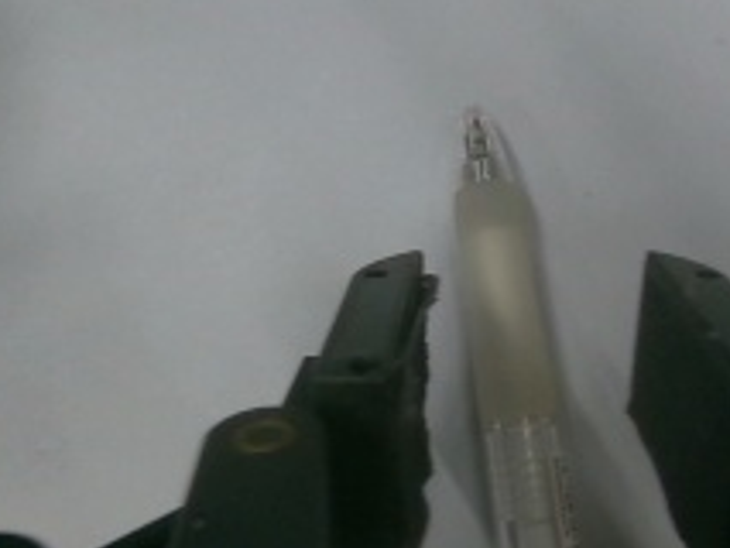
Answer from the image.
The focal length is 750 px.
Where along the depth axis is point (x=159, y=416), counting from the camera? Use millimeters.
129 millimeters.
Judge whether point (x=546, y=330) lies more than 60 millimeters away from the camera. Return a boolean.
True
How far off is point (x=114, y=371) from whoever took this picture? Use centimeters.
13.3 centimeters.
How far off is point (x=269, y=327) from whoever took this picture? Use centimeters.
13.1 centimeters.
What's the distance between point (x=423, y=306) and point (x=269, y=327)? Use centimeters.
4.4 centimeters.
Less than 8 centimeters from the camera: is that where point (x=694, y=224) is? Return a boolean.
False
